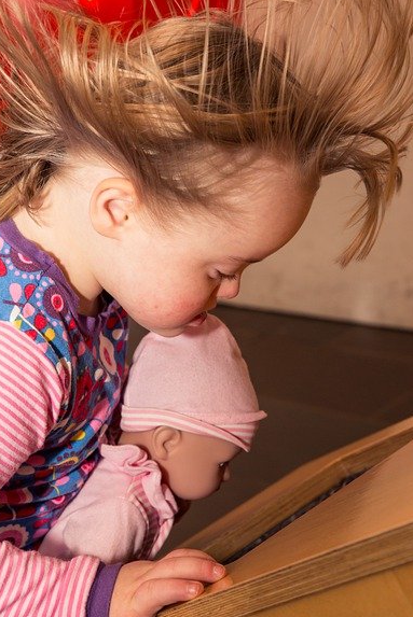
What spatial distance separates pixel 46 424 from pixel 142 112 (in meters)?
0.28

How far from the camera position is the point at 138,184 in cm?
83

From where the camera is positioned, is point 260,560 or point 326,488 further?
point 326,488

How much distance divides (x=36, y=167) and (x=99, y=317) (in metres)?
0.20

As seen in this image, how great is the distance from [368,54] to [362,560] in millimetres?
423

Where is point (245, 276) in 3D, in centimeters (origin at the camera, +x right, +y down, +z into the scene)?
(12, -10, 300)

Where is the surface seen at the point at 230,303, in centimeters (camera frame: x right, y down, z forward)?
(7, -2, 303)

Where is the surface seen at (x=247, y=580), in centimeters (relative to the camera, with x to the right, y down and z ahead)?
(3, 20, 70)

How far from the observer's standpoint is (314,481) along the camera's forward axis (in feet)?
3.56

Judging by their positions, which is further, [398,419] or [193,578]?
[398,419]

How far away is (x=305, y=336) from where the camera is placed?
108 inches

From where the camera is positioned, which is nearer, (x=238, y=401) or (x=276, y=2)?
(x=276, y=2)

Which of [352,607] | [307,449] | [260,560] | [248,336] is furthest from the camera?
[248,336]

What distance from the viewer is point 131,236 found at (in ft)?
2.85

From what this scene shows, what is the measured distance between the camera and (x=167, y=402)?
106 centimetres

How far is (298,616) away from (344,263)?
0.40m

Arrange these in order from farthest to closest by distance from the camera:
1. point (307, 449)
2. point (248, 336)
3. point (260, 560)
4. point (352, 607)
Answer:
point (248, 336) > point (307, 449) > point (260, 560) > point (352, 607)

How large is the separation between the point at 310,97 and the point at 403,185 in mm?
1932

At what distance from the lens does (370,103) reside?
849mm

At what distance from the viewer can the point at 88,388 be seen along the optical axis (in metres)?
0.98

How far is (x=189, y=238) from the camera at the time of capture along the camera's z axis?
85 cm

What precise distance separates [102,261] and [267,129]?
0.20 metres

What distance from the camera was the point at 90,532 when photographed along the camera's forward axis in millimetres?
977
